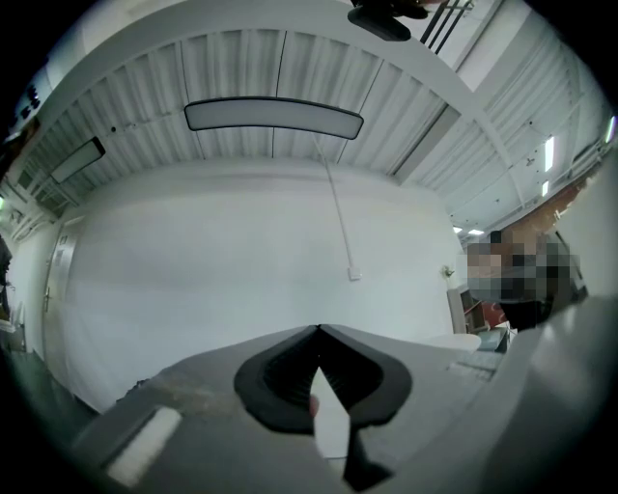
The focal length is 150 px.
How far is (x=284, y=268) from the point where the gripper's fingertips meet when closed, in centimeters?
81.3

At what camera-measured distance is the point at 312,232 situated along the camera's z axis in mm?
1045

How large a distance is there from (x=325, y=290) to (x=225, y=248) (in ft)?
2.292

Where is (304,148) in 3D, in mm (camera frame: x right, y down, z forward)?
(-85, -996, 1263)

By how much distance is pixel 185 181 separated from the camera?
37.78 inches

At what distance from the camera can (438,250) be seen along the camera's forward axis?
136.3 centimetres

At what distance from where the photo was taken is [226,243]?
864 millimetres

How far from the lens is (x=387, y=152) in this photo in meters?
1.384

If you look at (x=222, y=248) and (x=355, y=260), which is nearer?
(x=222, y=248)

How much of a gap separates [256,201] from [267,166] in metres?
0.435

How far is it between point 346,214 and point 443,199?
209.5cm

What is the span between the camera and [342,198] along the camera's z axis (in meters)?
1.248

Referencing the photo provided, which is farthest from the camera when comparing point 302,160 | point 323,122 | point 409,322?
point 302,160

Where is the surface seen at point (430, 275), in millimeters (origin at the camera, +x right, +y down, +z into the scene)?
(1136, 255, 1189)

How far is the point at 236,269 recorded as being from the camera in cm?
82.2

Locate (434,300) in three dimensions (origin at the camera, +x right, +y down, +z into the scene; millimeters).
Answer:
(1127, 480, 1095)

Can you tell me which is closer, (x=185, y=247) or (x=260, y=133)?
(x=185, y=247)

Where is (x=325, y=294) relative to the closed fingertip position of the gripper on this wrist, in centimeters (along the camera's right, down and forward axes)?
(7.1, 23.4, 78.5)

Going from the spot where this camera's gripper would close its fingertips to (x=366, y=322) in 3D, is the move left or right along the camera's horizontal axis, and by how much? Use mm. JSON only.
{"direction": "right", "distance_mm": 346}

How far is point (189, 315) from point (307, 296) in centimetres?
71.7

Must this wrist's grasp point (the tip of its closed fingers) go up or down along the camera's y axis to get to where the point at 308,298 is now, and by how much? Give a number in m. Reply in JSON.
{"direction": "down", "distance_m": 0.248}

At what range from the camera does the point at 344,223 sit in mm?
1143

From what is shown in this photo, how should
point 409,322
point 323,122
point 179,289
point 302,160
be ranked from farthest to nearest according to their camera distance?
point 302,160 > point 409,322 > point 323,122 > point 179,289

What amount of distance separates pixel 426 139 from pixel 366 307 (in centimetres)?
170.7

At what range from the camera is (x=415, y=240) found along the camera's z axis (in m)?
1.296

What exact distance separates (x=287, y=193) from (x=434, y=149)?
157.0 cm
